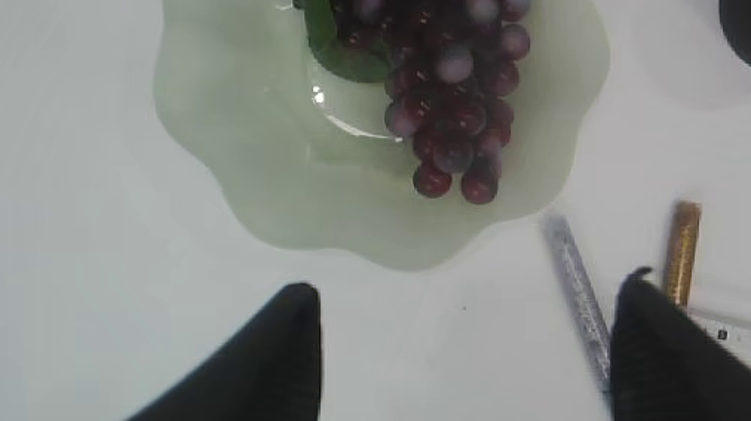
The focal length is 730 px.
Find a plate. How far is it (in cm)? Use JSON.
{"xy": [307, 165], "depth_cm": 38.5}
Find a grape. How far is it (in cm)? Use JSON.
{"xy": [429, 180], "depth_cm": 33.9}
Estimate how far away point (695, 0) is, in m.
0.429
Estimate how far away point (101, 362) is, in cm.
38.0
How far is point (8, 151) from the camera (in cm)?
38.5
